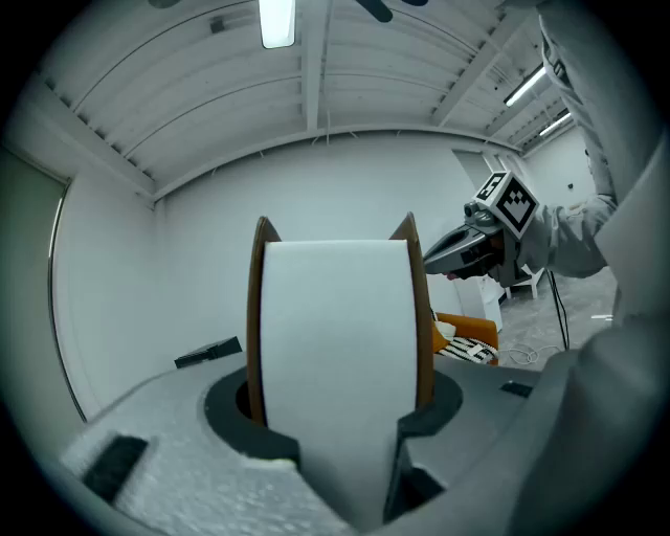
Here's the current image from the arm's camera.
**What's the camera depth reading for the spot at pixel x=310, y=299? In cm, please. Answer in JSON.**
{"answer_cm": 6.5}

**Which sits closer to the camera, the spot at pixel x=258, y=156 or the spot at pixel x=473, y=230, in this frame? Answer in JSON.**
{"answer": "spot at pixel x=473, y=230"}

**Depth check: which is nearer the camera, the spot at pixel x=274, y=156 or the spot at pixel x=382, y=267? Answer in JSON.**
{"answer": "spot at pixel x=382, y=267"}

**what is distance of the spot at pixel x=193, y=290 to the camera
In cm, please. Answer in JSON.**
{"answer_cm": 119.5}

